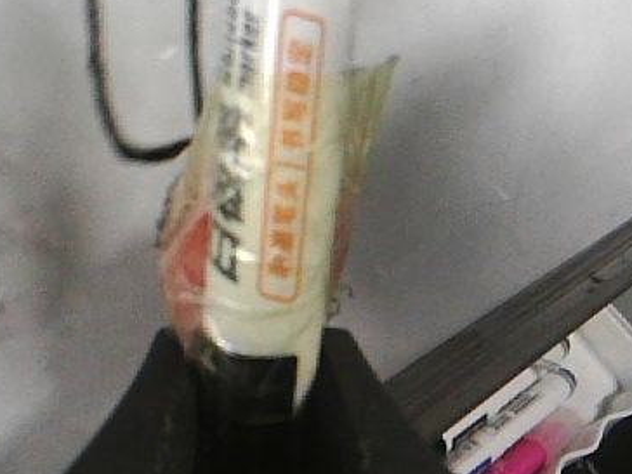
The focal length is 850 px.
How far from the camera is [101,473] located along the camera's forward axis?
79mm

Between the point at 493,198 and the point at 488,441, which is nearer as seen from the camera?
the point at 493,198

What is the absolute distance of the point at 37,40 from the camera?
12.9 cm

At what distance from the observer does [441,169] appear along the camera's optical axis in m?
0.213

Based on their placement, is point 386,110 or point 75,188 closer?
point 75,188

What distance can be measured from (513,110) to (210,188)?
149 millimetres

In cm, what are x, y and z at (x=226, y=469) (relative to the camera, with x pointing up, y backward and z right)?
(-2.8, -10.5, -1.1)

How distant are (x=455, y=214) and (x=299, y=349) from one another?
124 millimetres

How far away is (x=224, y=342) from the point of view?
103 mm

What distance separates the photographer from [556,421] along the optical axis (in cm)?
45.2

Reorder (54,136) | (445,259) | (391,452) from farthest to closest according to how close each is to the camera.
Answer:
1. (445,259)
2. (54,136)
3. (391,452)

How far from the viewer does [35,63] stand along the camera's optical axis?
12.9 centimetres

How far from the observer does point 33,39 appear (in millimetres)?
128

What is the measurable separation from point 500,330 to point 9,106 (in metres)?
0.157

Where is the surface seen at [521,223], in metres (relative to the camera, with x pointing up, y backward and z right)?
(0.004, -0.245, 0.057)

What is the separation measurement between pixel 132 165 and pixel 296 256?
5.7 cm

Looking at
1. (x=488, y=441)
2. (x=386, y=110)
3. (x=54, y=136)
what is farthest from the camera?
(x=488, y=441)

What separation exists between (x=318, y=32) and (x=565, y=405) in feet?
1.337

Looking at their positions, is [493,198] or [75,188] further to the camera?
[493,198]

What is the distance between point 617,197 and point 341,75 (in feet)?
0.698

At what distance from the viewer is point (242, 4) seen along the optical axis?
91 mm

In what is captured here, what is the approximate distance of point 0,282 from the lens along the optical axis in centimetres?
13.2

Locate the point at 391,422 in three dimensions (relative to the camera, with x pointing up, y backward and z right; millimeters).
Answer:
(-19, -92, 8)
